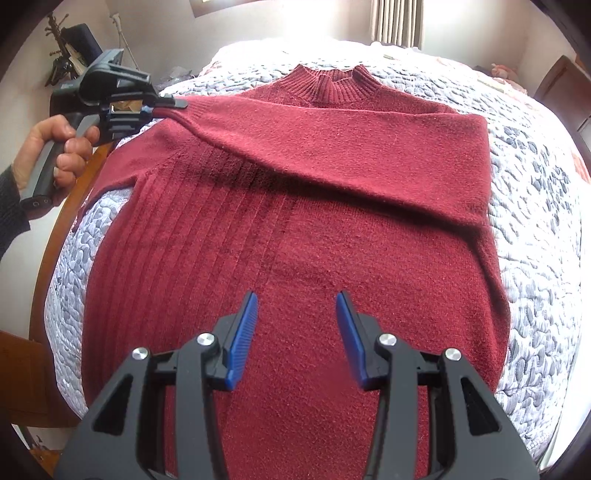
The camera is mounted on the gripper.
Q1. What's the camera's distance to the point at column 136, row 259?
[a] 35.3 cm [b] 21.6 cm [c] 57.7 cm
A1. [b]

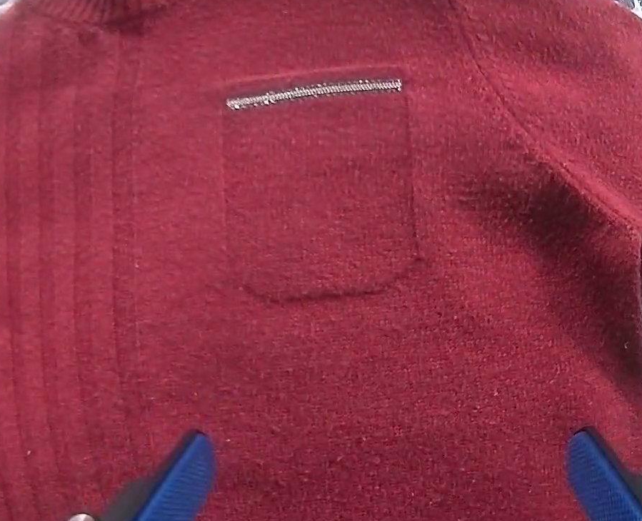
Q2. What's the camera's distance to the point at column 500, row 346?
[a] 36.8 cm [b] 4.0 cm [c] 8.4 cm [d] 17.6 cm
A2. [d]

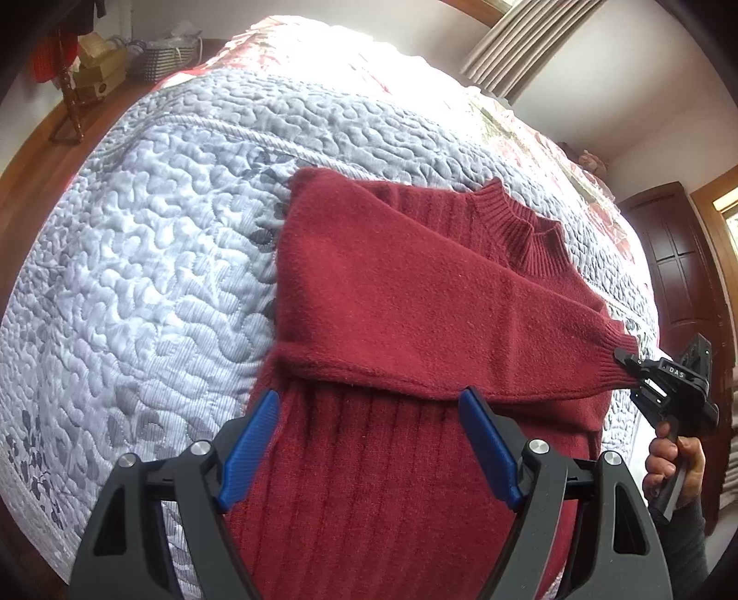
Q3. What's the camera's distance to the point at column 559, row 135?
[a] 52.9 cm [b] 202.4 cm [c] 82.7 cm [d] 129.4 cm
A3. [d]

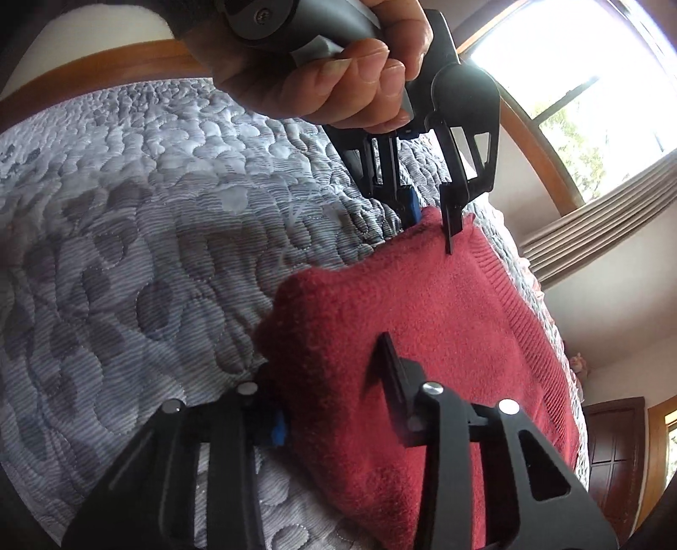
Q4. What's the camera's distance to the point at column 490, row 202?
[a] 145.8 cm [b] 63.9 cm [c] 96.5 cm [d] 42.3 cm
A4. [a]

